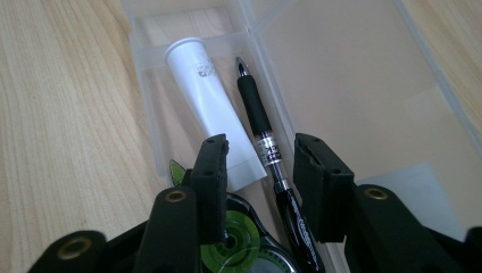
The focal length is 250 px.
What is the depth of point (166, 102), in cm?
15.5
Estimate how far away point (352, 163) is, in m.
0.159
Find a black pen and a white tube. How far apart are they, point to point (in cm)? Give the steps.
Black pen: at (304, 249), depth: about 12.7 cm
White tube: at (188, 60), depth: about 14.1 cm
Gap across the image: about 11.9 cm
Depth gap = 14.1 - 12.7 = 1.4 cm
Straight-line distance = sqrt(gap across the image^2 + depth gap^2) = sqrt(11.9^2 + 1.4^2) = 12.0 cm
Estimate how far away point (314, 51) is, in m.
0.180
